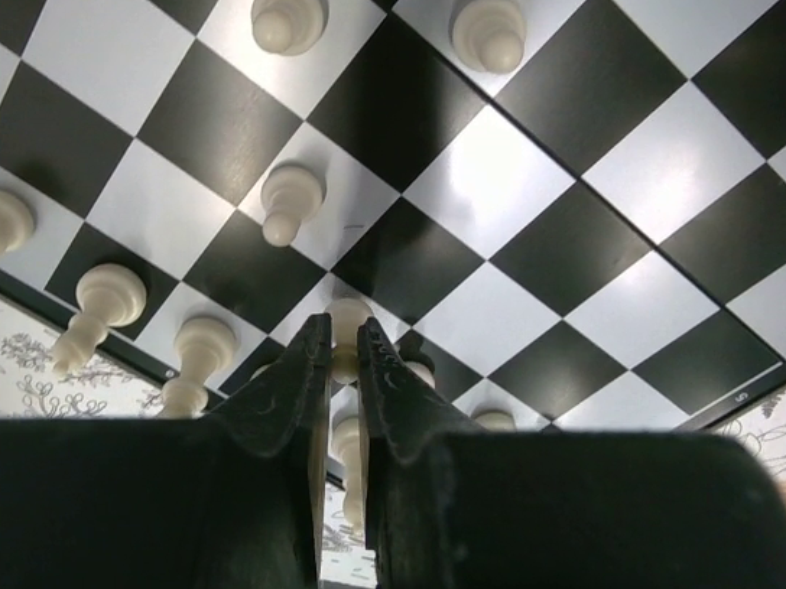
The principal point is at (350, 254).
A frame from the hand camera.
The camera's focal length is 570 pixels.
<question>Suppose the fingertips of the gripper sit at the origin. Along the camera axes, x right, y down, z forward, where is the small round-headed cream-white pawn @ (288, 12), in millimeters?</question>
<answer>-10, -67, -40</answer>
